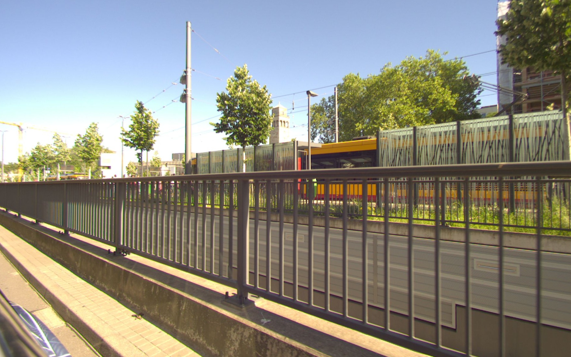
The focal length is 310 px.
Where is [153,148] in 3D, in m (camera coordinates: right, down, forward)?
(-8.41, -1.83, 19.29)

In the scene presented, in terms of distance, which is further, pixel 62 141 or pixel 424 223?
pixel 62 141

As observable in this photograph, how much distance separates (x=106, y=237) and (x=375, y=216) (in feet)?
59.1

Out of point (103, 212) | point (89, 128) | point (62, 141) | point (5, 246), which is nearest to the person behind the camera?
point (103, 212)

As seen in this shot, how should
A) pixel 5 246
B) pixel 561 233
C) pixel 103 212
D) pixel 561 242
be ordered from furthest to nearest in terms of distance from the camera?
pixel 5 246, pixel 561 233, pixel 561 242, pixel 103 212

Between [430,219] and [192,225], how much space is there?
9.34m

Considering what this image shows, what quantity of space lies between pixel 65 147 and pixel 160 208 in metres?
26.4

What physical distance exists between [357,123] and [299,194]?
29.3m

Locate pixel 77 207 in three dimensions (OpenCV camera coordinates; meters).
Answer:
(-3.49, 0.46, 5.08)

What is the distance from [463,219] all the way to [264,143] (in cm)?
803

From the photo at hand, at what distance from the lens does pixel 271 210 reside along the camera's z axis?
10573 mm

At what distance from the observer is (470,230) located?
20.5 ft

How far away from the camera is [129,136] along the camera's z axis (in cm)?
1883

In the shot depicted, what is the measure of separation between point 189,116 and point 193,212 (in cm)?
591

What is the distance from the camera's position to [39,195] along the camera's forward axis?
6888 millimetres

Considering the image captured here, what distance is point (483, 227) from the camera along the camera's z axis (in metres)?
6.30

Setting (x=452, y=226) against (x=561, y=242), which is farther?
(x=452, y=226)

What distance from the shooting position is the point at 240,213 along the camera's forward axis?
35.6ft

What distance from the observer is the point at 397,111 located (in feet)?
123

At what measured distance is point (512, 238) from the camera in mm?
5798

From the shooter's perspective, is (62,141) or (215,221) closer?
(215,221)

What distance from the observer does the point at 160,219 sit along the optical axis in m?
14.4

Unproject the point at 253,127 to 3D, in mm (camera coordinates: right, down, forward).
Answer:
(-1395, -2155, 13335)
